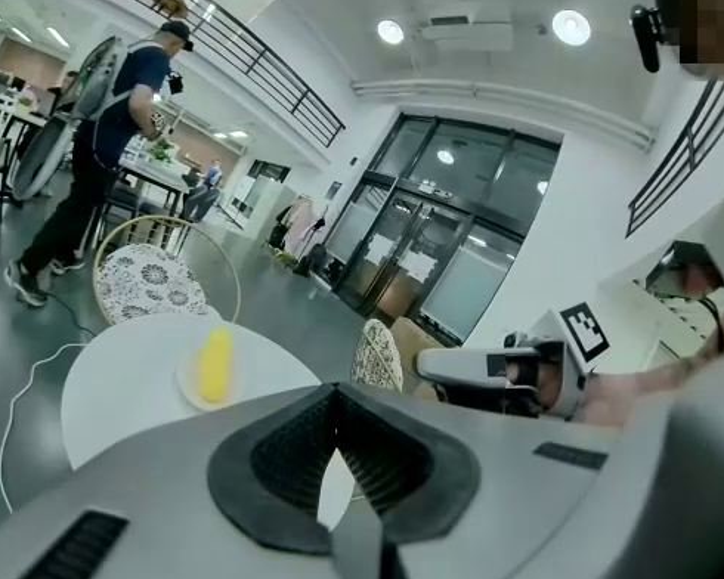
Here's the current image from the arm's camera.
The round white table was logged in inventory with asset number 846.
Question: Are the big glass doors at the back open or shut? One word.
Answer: Shut

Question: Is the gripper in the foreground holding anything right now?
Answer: Nothing that I can make out

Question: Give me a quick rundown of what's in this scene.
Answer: It's an indoor space with a tilted view of a round white table, patterned chairs and a yellow object on a pale plate. A person in a dark cap and dark clothes is on the left, with desks behind them. Tall dark-framed glass doors are in the back wall, and railings run along an upper level.

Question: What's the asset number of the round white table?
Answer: 846

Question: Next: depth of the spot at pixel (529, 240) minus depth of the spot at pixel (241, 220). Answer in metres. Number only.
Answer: -2.25

